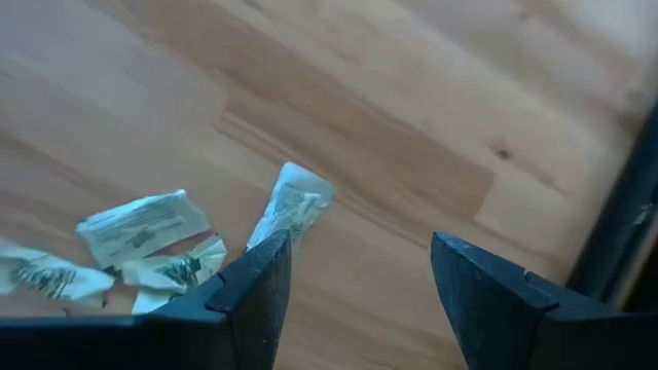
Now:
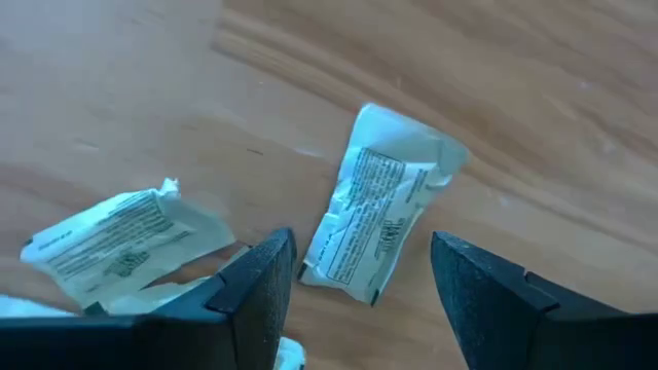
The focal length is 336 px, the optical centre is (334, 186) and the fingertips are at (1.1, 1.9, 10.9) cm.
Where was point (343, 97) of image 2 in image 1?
[276, 157]
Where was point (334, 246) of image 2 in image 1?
[264, 235]
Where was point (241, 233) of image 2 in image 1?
[212, 226]
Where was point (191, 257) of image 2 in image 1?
[179, 238]
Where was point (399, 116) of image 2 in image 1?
[303, 169]
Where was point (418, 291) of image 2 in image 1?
[310, 269]
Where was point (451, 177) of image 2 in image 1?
[328, 202]
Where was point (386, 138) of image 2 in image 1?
[296, 179]
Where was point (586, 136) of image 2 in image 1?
[398, 190]
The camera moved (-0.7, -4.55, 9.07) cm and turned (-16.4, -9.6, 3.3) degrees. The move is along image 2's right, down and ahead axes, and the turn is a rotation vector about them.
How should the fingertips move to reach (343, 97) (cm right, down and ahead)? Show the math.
Same point in image 1: (276, 157)
Lens distortion: small
Without the rotation = (276, 157) rotated by (16.4, 9.6, -3.3) degrees = (327, 58)
Shift in y = 58 - 97 = -39 px
Pixels from centre = 58 - 186 = -128 px
Depth = (focal length * move down - pixels from centre * move ahead) / shift = (336 * (-4.55) - (-128) * 9.07) / (-39) = (-1528.8 - (-1160.96)) / (-39) = -367.84 / (-39) = 9.4 cm
Right of the camera = (x - centre x) * depth / focal length = (343 - 334) * 9.4 / 336 = 0.3 cm
Down from the camera = (y - centre y) * depth / focal length = (97 - 186) * 9.4 / 336 = -2.5 cm
From the fingertips = (right, down, depth) - fingertips = (0.3, -2.5, 9.4) - (1.1, 1.9, 10.9) = (-0.8, -4.4, -1.5) cm
Would the fingertips close on that exact spot? no
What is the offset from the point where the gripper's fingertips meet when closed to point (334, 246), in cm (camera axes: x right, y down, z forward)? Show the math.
Same point in image 1: (264, 235)
Lens distortion: small
Without the rotation = (264, 235) rotated by (16.4, 9.6, -3.3) degrees = (322, 140)
Shift in y = 140 - 246 = -106 px
Pixels from centre = 140 - 186 = -46 px
Depth = (focal length * move down - pixels from centre * move ahead) / shift = (336 * (-4.55) - (-46) * 9.07) / (-106) = (-1528.8 - (-417.22)) / (-106) = -1111.58 / (-106) = 10.5 cm
Right of the camera = (x - centre x) * depth / focal length = (334 - 334) * 10.5 / 336 = 0.0 cm
Down from the camera = (y - centre y) * depth / focal length = (246 - 186) * 10.5 / 336 = 1.9 cm
From the fingertips = (right, down, depth) - fingertips = (0.0, 1.9, 10.5) - (1.1, 1.9, 10.9) = (-1.1, 0.0, -0.4) cm
Would the fingertips close on that exact spot? yes
